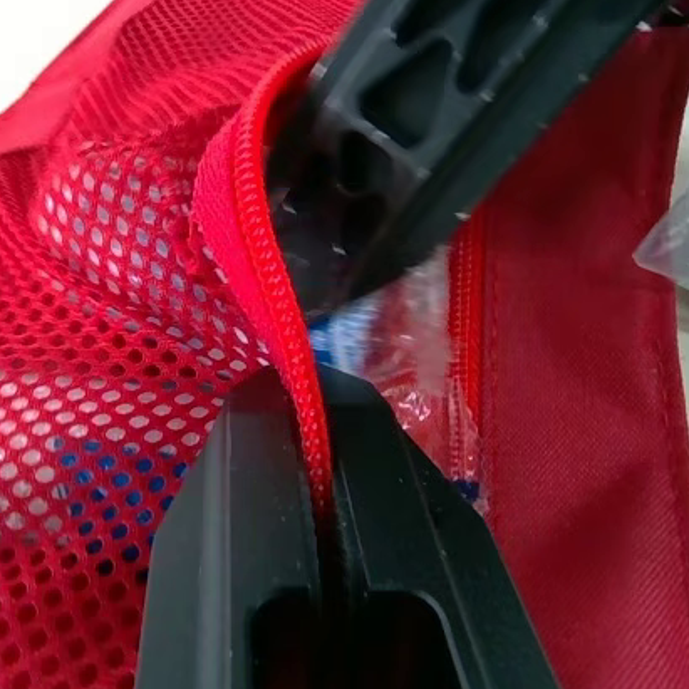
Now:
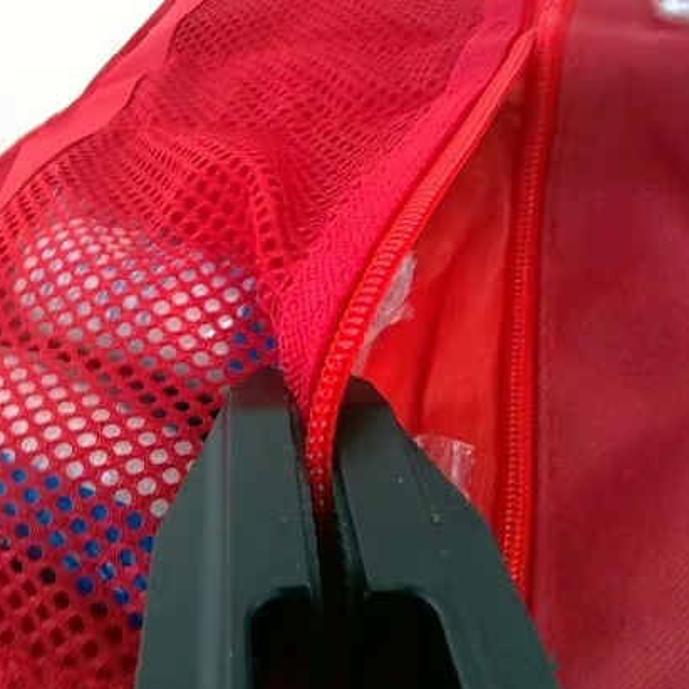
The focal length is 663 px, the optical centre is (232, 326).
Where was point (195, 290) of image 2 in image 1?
out of view
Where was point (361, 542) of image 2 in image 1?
on the gripper
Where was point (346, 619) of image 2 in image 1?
on the gripper
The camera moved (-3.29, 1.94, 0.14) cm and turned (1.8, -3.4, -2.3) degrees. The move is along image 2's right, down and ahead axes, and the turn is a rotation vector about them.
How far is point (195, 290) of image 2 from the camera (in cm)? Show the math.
Match in image 1: out of view, so can't triangulate
Depth ≈ 11.5 cm
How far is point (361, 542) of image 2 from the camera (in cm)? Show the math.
Match in image 1: it moves with the camera, so can't triangulate
Depth ≈ 6.0 cm
